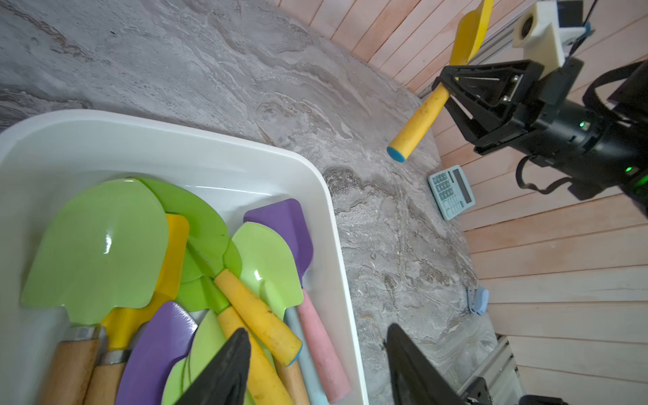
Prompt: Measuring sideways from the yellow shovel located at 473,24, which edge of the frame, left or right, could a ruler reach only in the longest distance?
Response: left

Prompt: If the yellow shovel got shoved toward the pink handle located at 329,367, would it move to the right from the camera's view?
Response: no

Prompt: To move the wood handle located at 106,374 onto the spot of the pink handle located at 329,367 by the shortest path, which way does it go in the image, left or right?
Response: right

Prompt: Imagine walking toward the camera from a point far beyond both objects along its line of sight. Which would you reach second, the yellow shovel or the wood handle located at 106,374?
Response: the wood handle

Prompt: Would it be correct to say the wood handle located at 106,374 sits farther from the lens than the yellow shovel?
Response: no

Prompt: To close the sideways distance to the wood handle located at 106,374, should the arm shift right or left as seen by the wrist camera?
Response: left

